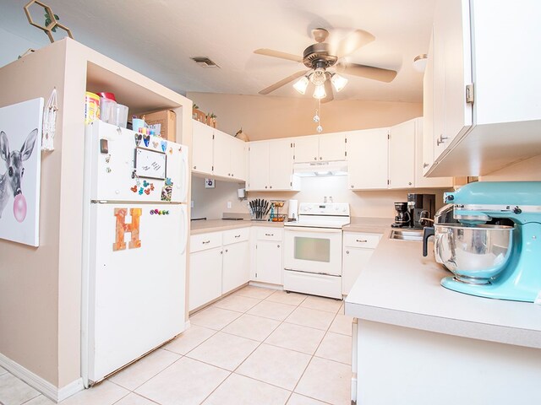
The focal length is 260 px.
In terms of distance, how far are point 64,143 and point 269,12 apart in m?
1.71

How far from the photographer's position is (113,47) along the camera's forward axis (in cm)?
306

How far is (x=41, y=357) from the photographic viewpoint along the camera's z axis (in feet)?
5.09

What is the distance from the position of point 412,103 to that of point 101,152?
3.37m

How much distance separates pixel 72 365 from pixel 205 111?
12.5 feet

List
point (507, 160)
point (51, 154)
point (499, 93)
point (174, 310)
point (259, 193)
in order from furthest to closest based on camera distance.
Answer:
point (259, 193)
point (174, 310)
point (51, 154)
point (507, 160)
point (499, 93)

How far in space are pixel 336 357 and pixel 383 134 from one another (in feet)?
8.07

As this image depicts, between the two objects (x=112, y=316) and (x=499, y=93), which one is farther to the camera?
(x=112, y=316)

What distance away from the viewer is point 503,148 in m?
0.96

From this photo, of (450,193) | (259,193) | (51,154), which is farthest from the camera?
(259,193)

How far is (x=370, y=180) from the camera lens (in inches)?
127

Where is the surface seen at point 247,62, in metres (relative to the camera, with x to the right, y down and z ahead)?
(-0.26, -1.55, 2.91)

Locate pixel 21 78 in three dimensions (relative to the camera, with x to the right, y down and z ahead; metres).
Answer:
(-1.62, -0.81, 1.71)

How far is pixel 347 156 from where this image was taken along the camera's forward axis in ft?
10.9

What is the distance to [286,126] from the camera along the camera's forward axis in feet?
12.9

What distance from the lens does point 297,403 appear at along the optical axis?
4.87 ft

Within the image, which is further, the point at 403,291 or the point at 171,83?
the point at 171,83

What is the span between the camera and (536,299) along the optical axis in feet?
2.42

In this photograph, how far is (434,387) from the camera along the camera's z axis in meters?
0.71

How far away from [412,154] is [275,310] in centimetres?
227

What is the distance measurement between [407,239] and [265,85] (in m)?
2.55

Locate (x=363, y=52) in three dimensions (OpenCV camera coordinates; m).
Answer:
(0.82, -1.32, 2.32)

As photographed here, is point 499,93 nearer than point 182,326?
Yes
